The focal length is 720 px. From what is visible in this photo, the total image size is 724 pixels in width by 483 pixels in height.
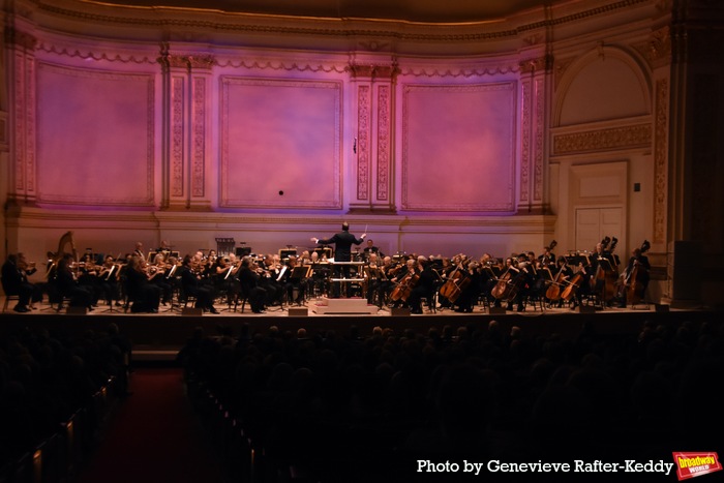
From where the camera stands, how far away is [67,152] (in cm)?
1864

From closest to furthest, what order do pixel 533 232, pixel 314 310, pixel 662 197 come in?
pixel 314 310 < pixel 662 197 < pixel 533 232

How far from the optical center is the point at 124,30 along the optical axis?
61.8 ft

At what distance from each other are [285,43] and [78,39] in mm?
5356

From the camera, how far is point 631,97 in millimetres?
17000

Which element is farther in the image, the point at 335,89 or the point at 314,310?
the point at 335,89

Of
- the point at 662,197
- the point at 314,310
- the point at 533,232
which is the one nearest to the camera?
the point at 314,310

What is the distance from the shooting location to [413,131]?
66.3 ft

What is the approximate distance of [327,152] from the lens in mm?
20109

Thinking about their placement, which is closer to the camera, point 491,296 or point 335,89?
point 491,296

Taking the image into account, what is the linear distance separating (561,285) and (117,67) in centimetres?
1277

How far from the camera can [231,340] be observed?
7.46 meters

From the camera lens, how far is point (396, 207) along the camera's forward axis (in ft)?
66.0

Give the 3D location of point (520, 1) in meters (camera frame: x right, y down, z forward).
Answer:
(4.21, -6.36, 19.00)

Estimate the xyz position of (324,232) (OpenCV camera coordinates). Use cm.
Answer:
(-103, -25, 1953)

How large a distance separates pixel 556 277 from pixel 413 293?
3013 millimetres

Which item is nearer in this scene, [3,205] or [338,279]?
[338,279]

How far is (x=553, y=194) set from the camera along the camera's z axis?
61.6 feet

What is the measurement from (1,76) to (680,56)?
1538 cm

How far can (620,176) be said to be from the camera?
17438mm

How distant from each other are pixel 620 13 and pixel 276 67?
891 centimetres

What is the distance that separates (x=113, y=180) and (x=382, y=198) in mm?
7231

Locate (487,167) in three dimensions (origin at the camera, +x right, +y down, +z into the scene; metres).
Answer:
(3.52, -2.09, 20.08)
